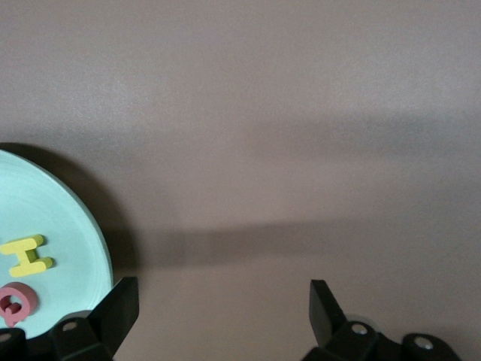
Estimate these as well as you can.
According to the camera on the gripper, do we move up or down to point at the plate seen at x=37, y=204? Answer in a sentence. It has to go up to point at the plate seen at x=37, y=204.
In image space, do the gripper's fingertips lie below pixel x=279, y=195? Yes.
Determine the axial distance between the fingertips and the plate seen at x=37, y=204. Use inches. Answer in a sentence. I'd say 2.7 inches.
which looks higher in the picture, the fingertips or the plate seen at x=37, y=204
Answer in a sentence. The plate seen at x=37, y=204 is higher in the picture.
